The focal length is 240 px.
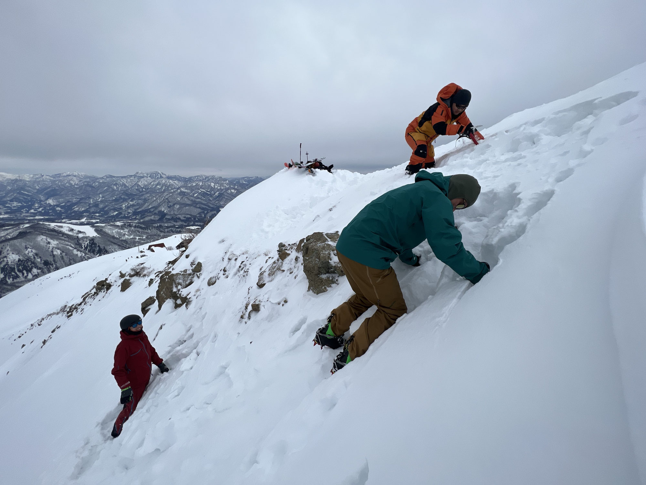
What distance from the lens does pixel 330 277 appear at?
4.61m

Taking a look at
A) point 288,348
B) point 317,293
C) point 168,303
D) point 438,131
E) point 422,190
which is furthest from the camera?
point 168,303

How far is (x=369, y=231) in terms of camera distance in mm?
2494

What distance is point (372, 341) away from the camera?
2674mm

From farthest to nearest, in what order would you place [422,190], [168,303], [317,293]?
[168,303], [317,293], [422,190]

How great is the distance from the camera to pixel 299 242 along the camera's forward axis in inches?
254

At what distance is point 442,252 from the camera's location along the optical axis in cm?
217

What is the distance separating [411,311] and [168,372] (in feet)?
18.1

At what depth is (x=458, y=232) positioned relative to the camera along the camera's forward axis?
2.18m

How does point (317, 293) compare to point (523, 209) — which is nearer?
point (523, 209)

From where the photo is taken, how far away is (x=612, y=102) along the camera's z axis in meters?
3.57

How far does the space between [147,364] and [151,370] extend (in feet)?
0.71

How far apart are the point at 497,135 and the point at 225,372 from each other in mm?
7450

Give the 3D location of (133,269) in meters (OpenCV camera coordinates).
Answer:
(-11.10, 1.56, 13.92)

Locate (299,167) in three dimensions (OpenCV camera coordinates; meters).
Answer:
(-1.58, -5.08, 15.98)

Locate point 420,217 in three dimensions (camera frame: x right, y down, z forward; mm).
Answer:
(1015, -257, 2471)

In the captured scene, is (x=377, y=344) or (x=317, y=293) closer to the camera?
(x=377, y=344)

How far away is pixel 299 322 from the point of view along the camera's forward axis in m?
4.17

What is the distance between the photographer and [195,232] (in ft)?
73.3

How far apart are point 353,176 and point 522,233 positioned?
14071 millimetres

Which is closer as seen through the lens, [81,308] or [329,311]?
[329,311]

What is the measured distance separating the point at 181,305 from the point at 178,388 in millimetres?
4389

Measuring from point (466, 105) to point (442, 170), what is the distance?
1.49 metres
